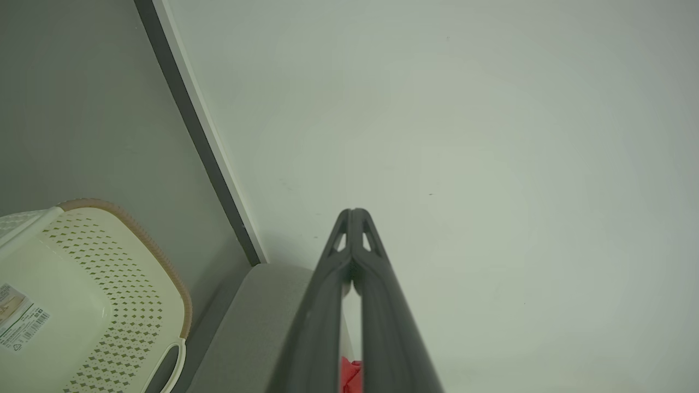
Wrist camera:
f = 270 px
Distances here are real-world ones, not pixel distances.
the point at (x=237, y=186) to the point at (x=380, y=179) straight line: 37.4 centimeters.
depth at the point at (x=65, y=171): 38.5 centimeters.
depth diff the point at (x=296, y=256) - the point at (x=380, y=179): 14.9 centimeters.
estimated depth of the point at (x=84, y=178): 41.2 centimeters.
lens-to-point at (x=181, y=171) distance: 62.7 centimeters.
